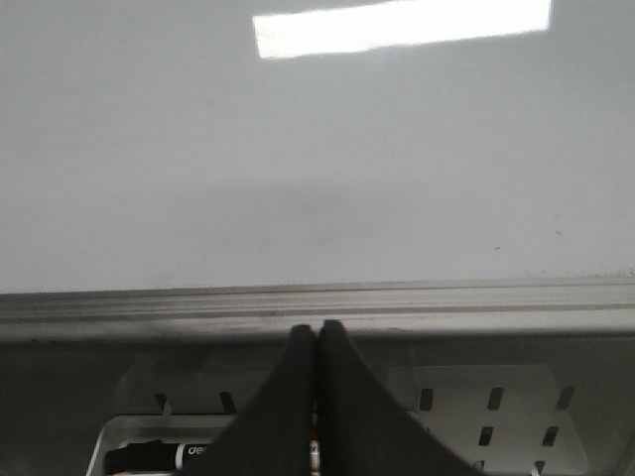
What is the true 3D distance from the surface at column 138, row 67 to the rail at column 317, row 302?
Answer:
about 12.0 cm
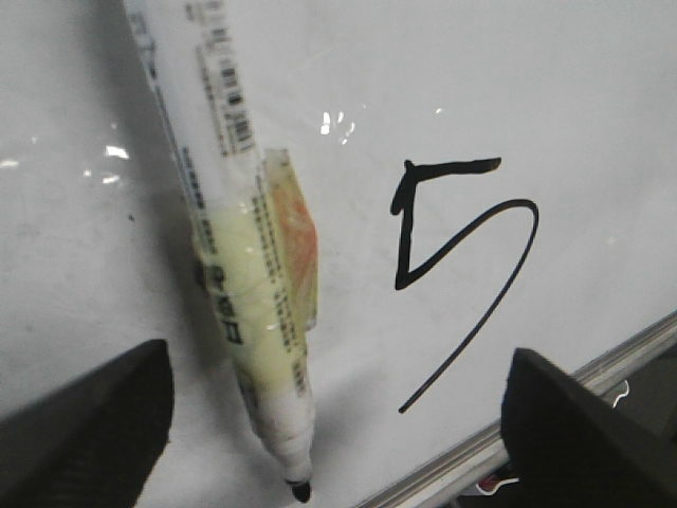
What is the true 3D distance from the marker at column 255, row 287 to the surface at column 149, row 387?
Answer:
about 3.2 cm
